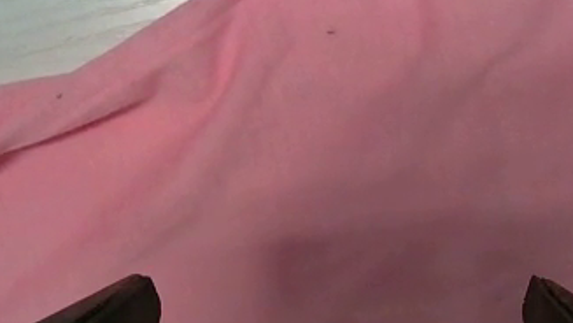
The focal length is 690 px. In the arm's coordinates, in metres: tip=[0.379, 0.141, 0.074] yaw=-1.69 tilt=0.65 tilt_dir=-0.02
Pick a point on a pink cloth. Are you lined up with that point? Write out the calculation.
Pink cloth: pixel (428, 107)
Going straight down, the gripper lands at: (363, 227)
Gap right in the image ≈ 0.018 m
Gap up in the image ≈ 0.035 m
Image right, in the arm's axes = (cos(yaw), sin(yaw)) = (cos(-1.69), sin(-1.69)) = (-0.119, -0.993)
Image up, in the arm's axes = (-sin(yaw), cos(yaw)) = (0.993, -0.119)
Move = gap right · image right + gap up · image up = 0.018 · (-0.119, -0.993) + 0.035 · (0.993, -0.119) = (0.033, -0.022) m
Target = tip + move = (0.379, 0.141) + (0.033, -0.022) = (0.412, 0.119) m
Distance to move = √(0.033² + (-0.022)²) = 0.040 m
Lined up (within 0.02 m)? 0.040 ≥ 0.02, so no
